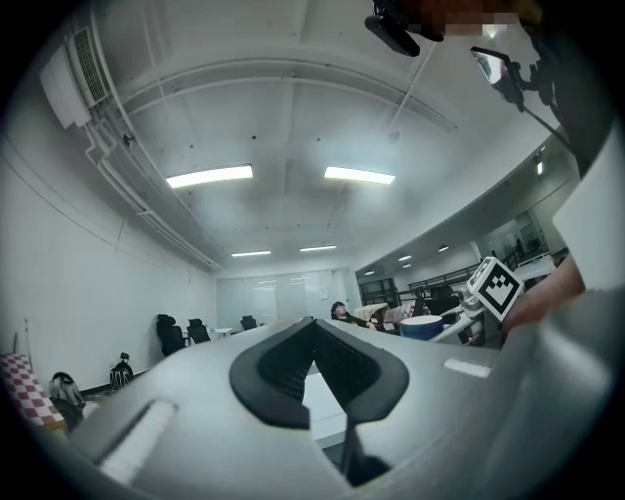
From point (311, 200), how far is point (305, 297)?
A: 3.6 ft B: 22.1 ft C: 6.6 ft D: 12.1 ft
D
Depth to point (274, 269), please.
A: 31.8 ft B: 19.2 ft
B
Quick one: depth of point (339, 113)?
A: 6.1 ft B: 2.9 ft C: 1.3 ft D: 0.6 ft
A
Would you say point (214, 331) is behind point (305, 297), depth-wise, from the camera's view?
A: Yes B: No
B
